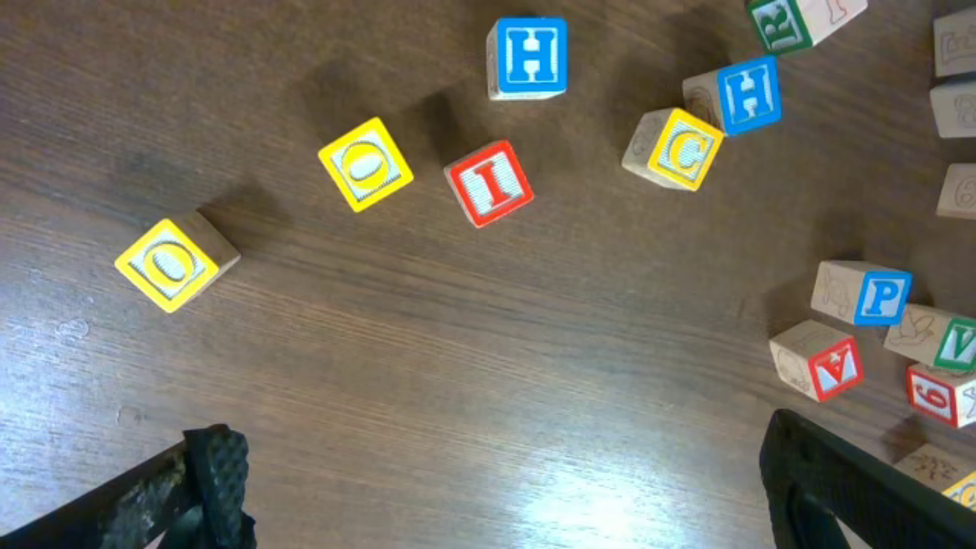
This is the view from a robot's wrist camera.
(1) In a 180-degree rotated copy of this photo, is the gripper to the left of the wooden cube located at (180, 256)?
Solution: yes
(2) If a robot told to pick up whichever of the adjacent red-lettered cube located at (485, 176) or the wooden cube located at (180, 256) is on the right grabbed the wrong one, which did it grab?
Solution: the wooden cube
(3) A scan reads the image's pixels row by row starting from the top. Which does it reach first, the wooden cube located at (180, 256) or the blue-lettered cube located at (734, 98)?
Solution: the blue-lettered cube
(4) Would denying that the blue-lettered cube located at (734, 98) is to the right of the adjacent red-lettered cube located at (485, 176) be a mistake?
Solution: yes
